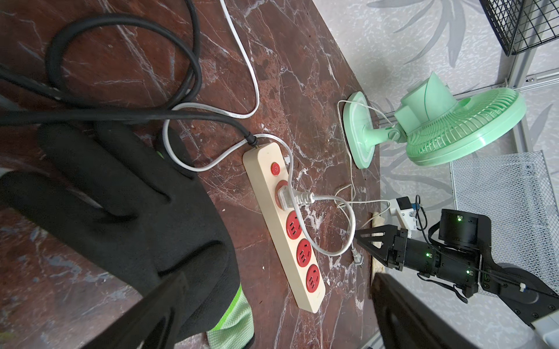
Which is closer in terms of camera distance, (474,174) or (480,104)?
(480,104)

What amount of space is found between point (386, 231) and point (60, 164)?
0.48 m

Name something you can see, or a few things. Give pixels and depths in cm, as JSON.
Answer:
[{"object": "white plug", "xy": [287, 196], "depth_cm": 24.1}]

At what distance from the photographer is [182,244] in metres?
0.18

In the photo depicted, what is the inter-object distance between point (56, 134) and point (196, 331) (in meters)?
0.18

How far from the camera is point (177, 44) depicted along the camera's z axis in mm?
180

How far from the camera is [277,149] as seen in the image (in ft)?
0.85

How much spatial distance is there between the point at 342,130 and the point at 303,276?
0.35 meters

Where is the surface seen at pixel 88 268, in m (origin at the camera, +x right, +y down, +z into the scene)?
(-0.134, 0.062, 0.137)

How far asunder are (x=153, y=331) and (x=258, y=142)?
224 millimetres

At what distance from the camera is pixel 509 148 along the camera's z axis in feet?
1.97

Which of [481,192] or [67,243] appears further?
[481,192]

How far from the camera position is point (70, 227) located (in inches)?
4.72

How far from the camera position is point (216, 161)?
21.5 centimetres

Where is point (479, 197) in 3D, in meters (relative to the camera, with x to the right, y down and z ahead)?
(0.635, 0.071, 0.616)

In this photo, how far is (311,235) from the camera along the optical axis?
0.36 m

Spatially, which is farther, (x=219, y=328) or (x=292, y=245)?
(x=292, y=245)

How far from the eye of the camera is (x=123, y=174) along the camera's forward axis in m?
0.14
